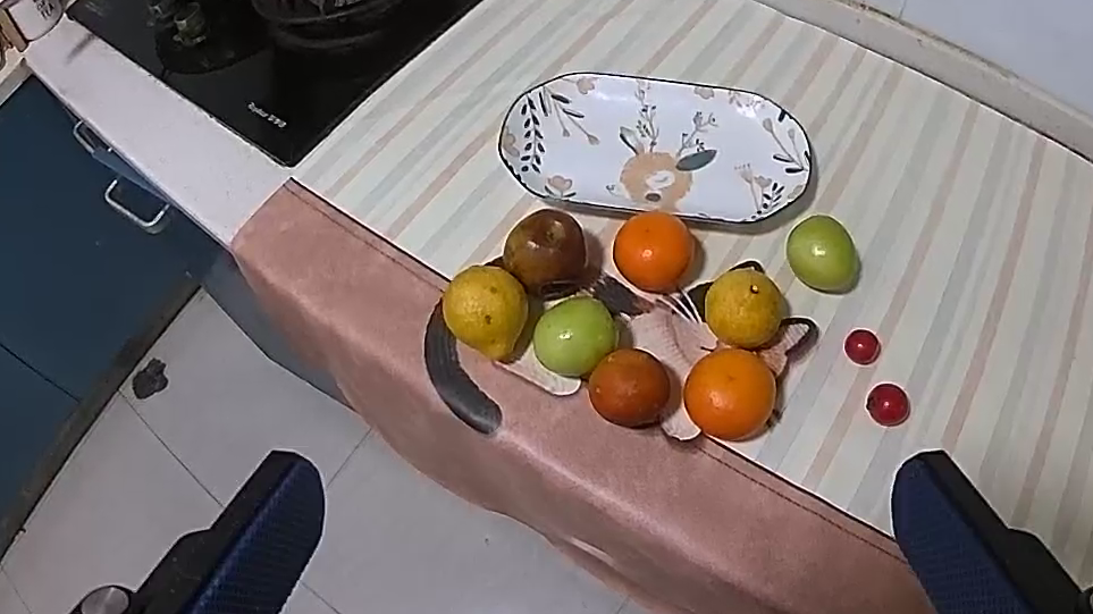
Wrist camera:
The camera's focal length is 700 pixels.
Input: Starting at the empty oval floral plate located at 657,152 in the picture, would you move down or up to reach the dark brown fruit located at 546,249?
Output: down
Input: Is the dark brown fruit located at 546,249 narrower than 6 in or not? (Y/N)
Output: Y
